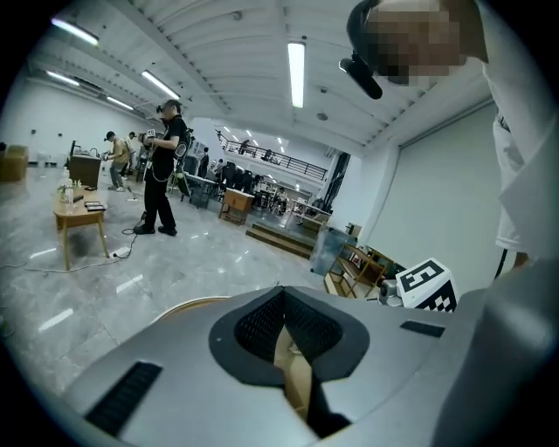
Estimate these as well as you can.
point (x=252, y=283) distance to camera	4.3 feet
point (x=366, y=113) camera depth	5.3 feet
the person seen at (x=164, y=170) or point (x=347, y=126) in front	the person seen at (x=164, y=170)
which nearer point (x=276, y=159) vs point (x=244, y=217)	point (x=244, y=217)
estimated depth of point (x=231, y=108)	9.1 feet
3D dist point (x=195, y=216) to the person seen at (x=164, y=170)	5.0 feet
